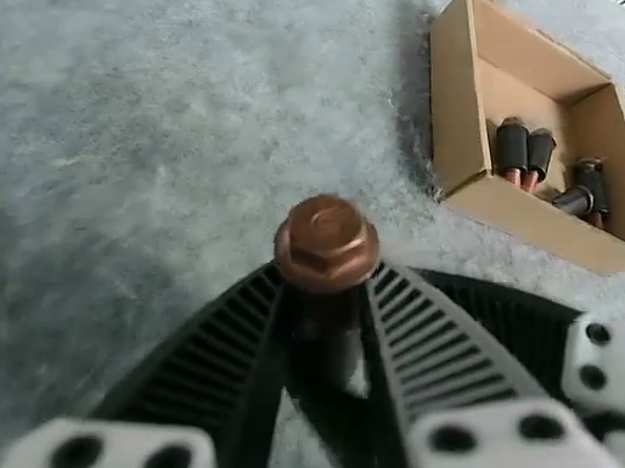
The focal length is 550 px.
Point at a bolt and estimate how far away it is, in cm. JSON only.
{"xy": [325, 243], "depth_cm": 11.3}
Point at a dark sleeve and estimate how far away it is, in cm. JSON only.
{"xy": [325, 337], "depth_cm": 12.3}
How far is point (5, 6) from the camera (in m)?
0.20
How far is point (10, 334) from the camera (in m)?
0.16
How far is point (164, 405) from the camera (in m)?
0.09
